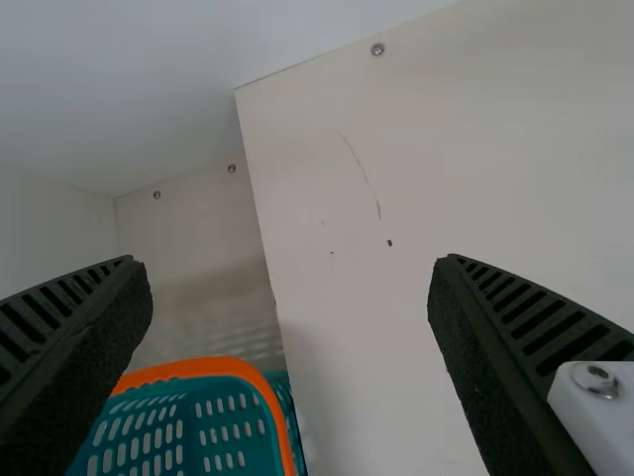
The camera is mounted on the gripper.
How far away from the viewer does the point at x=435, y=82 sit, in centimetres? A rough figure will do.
40 cm

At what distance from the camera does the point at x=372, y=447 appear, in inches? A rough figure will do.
14 in

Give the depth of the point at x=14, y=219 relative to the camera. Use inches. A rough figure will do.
19 in

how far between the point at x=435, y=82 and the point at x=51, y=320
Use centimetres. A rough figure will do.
40 cm

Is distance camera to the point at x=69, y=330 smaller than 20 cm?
yep

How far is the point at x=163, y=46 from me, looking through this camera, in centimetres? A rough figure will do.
37 cm

